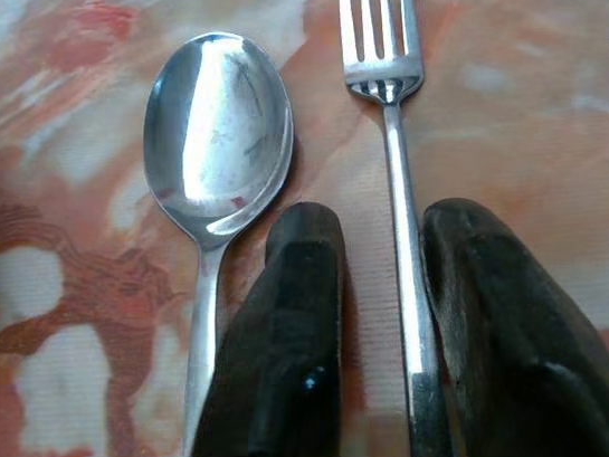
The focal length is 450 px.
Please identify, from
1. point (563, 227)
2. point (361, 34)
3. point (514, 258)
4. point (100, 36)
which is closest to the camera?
point (514, 258)

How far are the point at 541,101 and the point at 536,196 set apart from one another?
0.102ft

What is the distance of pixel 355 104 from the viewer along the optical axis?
0.409 ft

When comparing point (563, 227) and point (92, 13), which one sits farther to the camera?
point (92, 13)

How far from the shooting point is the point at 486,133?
114 mm

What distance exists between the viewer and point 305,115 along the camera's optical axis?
126 millimetres

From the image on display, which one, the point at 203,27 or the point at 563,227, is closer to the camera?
the point at 563,227

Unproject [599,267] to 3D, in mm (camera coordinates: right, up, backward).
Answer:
(62, -8, -92)

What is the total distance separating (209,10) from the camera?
0.17 metres

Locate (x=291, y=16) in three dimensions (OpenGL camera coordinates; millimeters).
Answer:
(-4, 72, -151)

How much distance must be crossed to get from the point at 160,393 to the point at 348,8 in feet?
0.40

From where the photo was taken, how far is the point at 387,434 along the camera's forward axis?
0.08 m

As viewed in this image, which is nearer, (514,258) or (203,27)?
(514,258)

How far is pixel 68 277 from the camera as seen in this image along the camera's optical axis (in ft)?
0.39

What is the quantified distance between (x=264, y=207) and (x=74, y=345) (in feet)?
0.18

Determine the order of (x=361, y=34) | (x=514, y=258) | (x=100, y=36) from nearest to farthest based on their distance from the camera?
(x=514, y=258) → (x=361, y=34) → (x=100, y=36)

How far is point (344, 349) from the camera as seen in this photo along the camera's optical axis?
0.310ft

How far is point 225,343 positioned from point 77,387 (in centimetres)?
5.3

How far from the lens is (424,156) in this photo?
11.3 cm

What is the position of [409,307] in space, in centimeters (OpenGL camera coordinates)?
(2.3, -1.8, -9.8)

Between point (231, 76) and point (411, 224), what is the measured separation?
0.200 feet

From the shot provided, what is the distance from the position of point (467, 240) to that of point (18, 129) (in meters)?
0.15

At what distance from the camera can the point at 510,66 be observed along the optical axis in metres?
0.12
